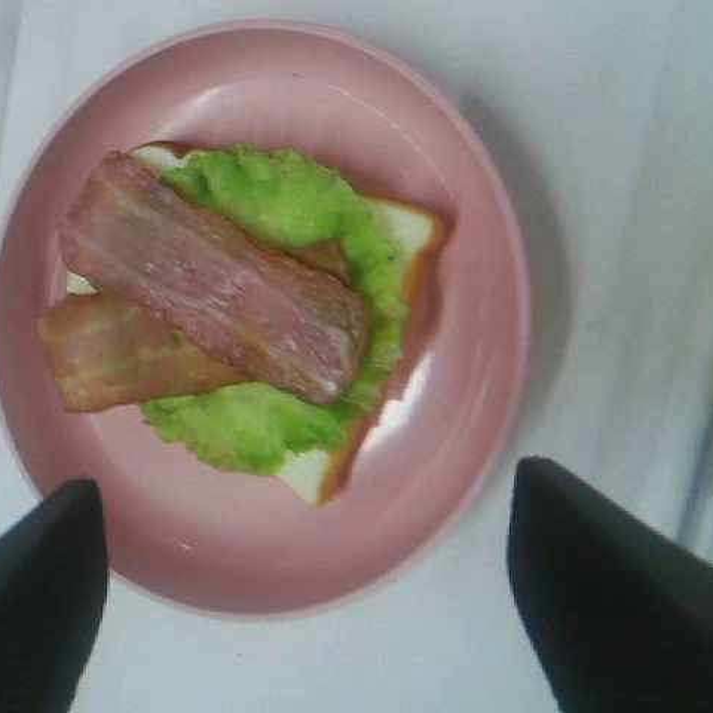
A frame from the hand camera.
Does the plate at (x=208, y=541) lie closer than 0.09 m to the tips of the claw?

nope

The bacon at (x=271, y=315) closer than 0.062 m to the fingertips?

nope

